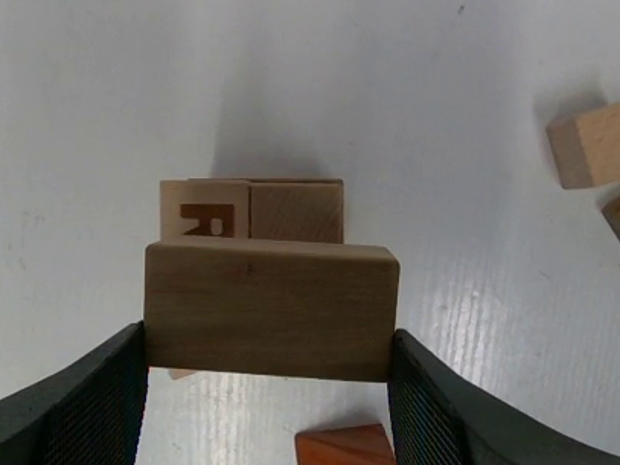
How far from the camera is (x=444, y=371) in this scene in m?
0.11

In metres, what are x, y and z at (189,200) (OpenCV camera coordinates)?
(-0.040, -0.010, 0.197)

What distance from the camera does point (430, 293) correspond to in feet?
0.90

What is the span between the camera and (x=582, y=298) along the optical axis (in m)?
0.27

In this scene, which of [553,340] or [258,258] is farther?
[553,340]

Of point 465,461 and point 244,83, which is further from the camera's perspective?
point 244,83

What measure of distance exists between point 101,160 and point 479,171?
17.0 centimetres

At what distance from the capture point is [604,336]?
10.78 inches

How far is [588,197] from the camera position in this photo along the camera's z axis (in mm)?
271

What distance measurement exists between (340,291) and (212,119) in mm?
158

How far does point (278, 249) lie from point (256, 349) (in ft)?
0.08

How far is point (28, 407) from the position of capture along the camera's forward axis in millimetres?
91

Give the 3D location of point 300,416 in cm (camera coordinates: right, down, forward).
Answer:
(-0.4, 8.7, 27.5)

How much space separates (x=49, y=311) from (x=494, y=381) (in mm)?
210

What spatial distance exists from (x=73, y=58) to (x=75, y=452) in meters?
0.22

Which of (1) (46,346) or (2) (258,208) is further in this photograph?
(1) (46,346)

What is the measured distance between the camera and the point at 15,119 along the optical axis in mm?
269

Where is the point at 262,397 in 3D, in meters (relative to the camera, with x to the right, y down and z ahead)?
(-0.022, 0.077, 0.275)

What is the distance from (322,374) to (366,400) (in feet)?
0.48

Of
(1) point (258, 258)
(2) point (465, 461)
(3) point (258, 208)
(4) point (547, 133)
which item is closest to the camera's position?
(2) point (465, 461)

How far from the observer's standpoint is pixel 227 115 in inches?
10.59

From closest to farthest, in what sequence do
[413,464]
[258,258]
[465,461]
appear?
[465,461]
[413,464]
[258,258]

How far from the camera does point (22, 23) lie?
0.27 meters
